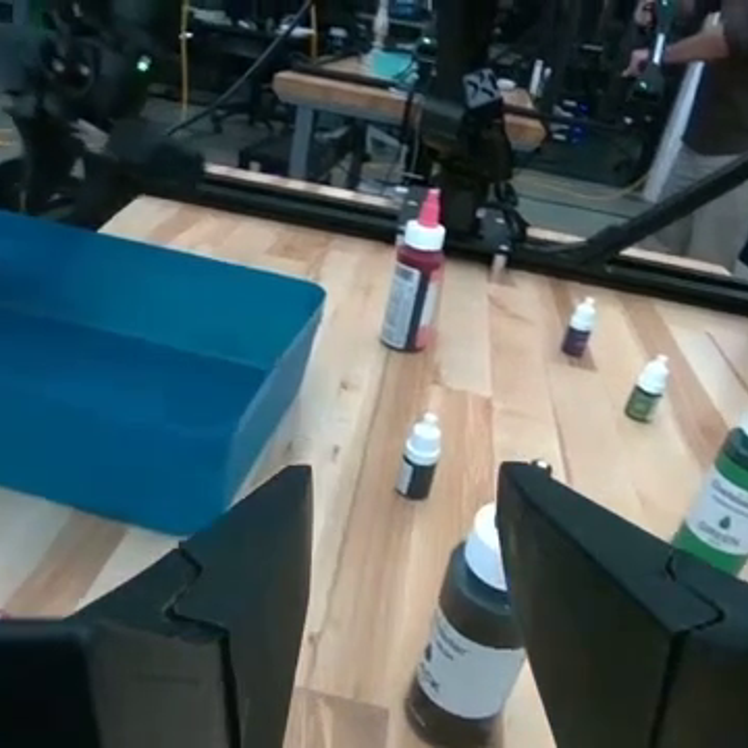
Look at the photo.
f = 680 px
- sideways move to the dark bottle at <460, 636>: 2.6 centimeters right
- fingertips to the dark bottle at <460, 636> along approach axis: 8.2 centimeters
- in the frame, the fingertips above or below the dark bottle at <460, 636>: above
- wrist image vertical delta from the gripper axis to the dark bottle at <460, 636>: 9.9 centimeters down
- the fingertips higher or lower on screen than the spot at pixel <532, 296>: lower
